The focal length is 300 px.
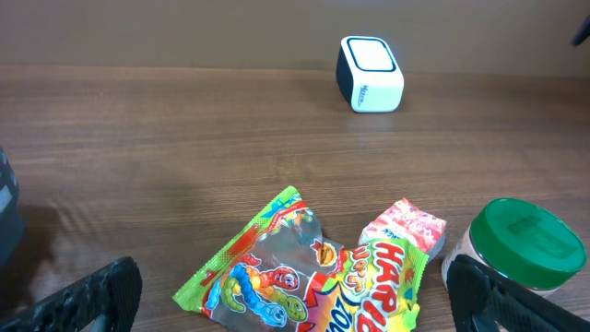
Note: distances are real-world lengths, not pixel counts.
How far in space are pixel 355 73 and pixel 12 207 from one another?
0.435 meters

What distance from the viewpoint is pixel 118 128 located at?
1.307 feet

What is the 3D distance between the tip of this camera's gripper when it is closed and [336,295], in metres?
0.115

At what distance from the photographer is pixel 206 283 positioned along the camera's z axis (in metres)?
0.232

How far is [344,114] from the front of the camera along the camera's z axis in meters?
0.487

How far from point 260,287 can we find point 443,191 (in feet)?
0.874

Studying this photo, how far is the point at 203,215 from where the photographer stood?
0.301 m

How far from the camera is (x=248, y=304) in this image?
206mm

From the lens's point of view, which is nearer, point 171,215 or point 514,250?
point 514,250

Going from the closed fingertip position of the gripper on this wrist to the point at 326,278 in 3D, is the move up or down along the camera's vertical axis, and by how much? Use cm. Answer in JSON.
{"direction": "down", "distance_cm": 4.2}

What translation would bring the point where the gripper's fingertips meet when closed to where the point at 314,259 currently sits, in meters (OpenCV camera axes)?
(0.016, 0.043, 0.154)

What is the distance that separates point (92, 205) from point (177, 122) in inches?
6.54

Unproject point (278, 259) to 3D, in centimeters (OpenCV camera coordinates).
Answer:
(-1.3, 7.1, 22.8)

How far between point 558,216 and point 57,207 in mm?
551

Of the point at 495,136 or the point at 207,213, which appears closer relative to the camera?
the point at 207,213

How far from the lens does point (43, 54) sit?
0.511 metres

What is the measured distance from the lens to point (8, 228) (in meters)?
0.244

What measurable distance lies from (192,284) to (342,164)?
22.9 cm

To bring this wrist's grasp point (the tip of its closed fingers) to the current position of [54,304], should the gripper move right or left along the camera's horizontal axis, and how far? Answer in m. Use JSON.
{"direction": "left", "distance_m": 0.051}

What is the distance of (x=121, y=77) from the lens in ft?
1.674

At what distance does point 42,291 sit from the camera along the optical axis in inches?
9.00

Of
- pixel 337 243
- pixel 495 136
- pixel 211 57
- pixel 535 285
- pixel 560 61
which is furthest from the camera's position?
pixel 560 61

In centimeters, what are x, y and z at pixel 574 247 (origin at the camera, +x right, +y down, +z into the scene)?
(19.4, 5.6, 20.6)

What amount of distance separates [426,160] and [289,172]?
195mm

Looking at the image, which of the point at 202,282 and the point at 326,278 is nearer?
the point at 326,278

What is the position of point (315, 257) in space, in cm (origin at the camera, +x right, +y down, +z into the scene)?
(1.6, 7.6, 25.0)

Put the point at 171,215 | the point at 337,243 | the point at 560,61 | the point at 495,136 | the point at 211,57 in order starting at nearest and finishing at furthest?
the point at 337,243 → the point at 171,215 → the point at 495,136 → the point at 211,57 → the point at 560,61
